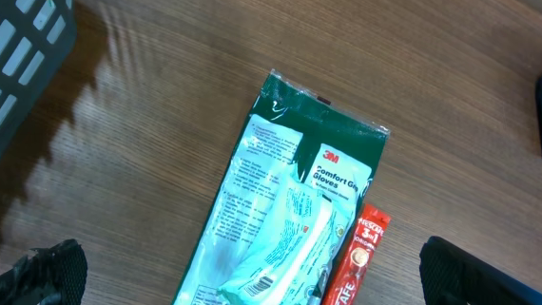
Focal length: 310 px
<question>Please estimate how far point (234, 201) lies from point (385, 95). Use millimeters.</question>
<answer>Around 201mm, point to point.</answer>
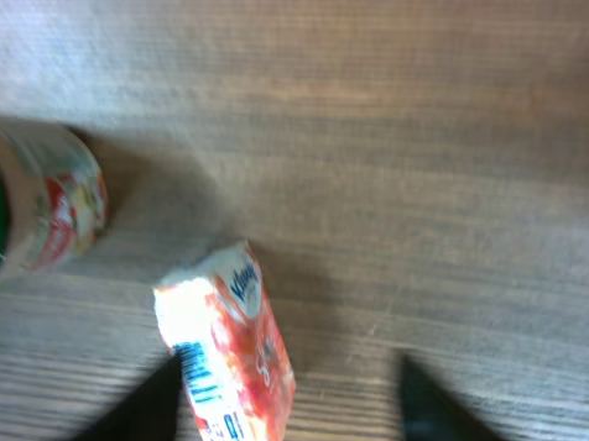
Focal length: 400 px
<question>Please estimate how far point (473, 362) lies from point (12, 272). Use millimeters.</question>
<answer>Around 187mm, point to point.</answer>
